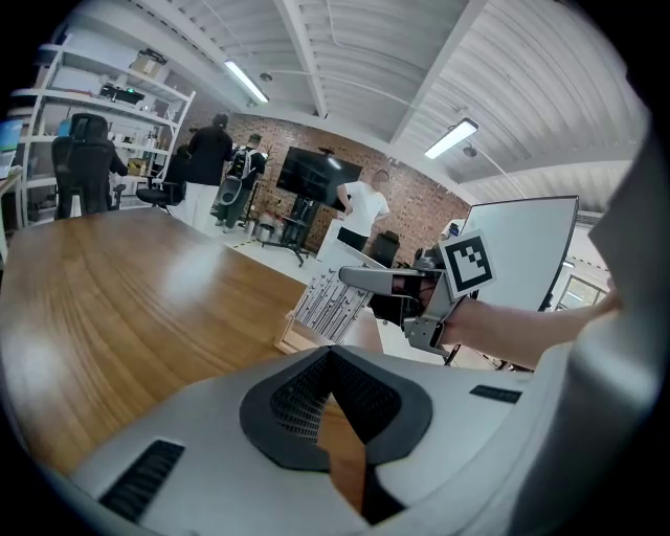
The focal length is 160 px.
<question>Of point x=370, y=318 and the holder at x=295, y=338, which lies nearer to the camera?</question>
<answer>It looks like the holder at x=295, y=338 is nearer.</answer>
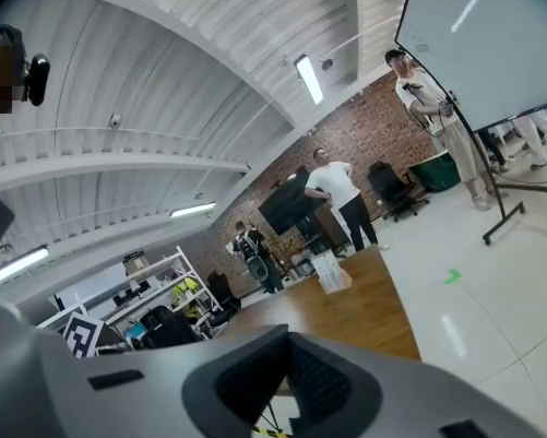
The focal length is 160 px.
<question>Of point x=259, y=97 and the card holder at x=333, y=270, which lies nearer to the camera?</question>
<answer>It looks like the card holder at x=333, y=270 is nearer.</answer>
